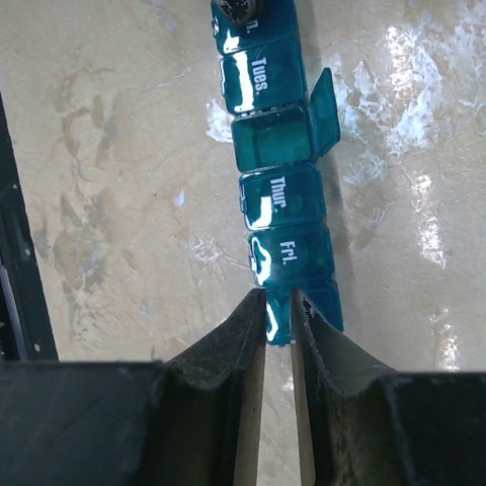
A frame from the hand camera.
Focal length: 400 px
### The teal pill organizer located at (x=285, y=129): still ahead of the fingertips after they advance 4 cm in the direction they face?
yes

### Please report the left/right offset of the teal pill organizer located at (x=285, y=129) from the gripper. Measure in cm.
right: 0.3

